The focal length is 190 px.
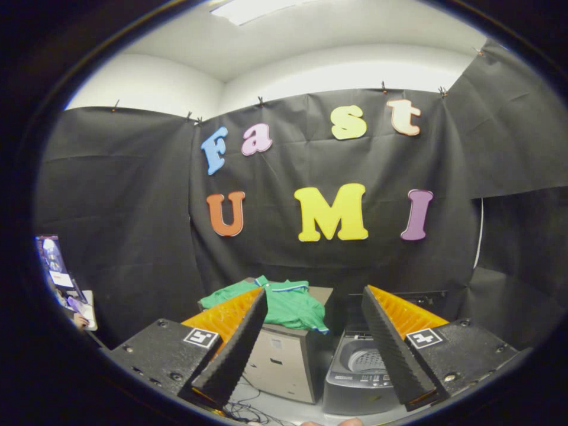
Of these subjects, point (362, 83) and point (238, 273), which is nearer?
point (362, 83)

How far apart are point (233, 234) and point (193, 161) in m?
0.64

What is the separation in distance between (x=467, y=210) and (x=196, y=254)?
5.415ft

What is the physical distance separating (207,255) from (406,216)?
1236 millimetres

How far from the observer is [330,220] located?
891mm

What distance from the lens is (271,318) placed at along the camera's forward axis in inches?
16.40

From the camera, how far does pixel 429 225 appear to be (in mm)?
706

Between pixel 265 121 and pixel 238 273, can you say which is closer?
pixel 265 121

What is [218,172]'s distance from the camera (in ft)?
3.64

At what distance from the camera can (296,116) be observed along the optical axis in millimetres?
874

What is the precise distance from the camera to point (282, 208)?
0.98 m

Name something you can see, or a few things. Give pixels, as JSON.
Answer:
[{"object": "beige box-shaped cabinet", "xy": [281, 360]}, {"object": "screen", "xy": [53, 260]}]

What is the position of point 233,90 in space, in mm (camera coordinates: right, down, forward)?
(-443, -1052, 1109)

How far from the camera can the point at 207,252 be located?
1.22 meters

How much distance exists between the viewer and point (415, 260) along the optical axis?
29.65 inches

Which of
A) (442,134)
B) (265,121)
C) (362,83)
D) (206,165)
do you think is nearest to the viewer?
(442,134)

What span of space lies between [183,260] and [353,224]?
110.3 centimetres

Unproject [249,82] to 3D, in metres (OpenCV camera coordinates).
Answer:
(-0.314, -1.074, 1.043)
